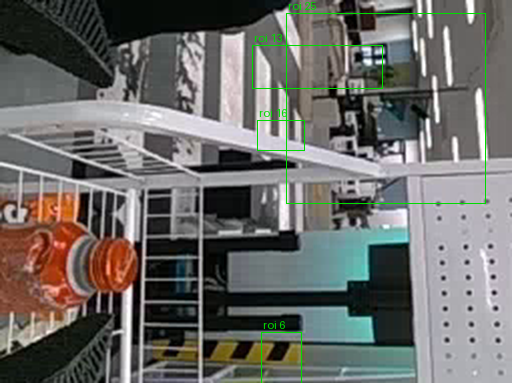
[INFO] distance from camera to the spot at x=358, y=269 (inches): 80.8
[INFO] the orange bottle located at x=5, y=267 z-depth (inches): 11.8
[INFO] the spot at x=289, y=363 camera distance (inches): 78.9
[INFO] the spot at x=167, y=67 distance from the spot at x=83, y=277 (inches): 98.8
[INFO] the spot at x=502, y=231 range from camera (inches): 17.1
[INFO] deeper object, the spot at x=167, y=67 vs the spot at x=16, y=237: spot at x=167, y=67
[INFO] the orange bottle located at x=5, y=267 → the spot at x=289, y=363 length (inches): 74.5
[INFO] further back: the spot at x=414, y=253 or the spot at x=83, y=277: spot at x=414, y=253
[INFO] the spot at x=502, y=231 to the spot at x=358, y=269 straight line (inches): 65.7
